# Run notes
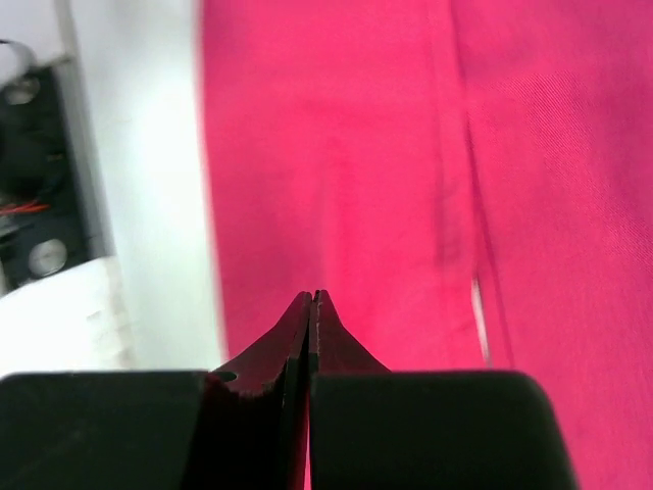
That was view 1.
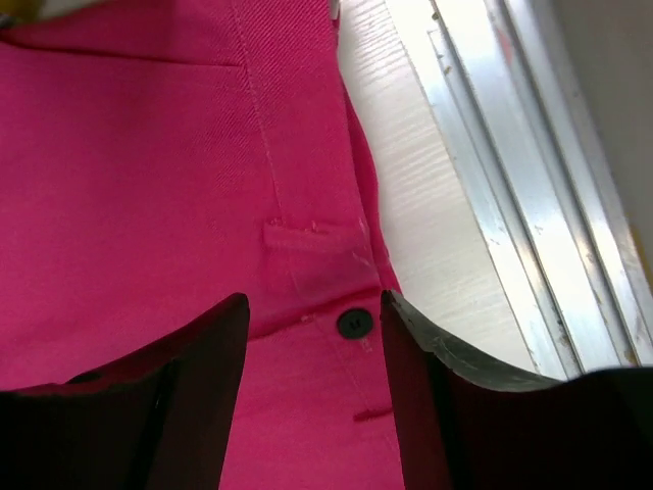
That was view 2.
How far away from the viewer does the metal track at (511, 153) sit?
About 8.4 inches
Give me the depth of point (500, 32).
About 7.8 inches
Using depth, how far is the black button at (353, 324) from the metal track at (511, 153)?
About 5.0 inches
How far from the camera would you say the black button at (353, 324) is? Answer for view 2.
About 9.3 inches
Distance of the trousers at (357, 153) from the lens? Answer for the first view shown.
About 11.8 inches
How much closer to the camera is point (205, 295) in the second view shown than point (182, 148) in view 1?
4.0 inches
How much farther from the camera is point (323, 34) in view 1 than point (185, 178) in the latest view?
3.7 inches
